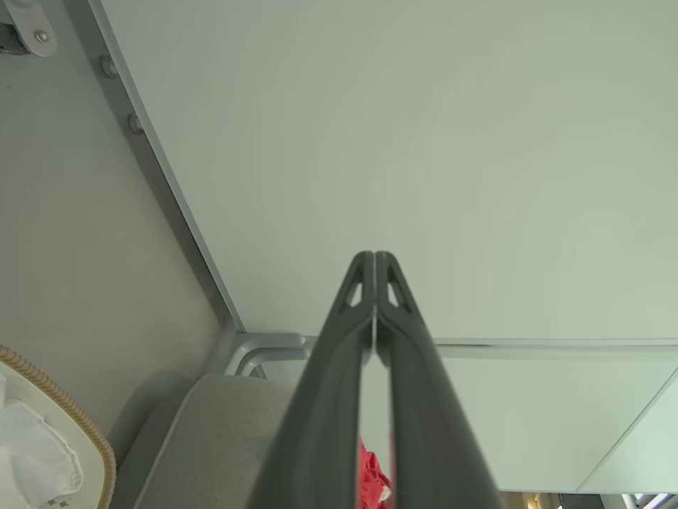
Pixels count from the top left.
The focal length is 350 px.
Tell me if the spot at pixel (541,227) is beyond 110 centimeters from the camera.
no
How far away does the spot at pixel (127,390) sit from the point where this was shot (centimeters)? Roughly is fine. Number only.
63
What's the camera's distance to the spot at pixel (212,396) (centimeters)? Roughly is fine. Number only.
69
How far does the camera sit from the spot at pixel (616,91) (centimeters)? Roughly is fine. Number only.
44
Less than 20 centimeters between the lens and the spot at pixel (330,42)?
no
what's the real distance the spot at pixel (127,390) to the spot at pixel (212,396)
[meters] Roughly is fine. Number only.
0.15
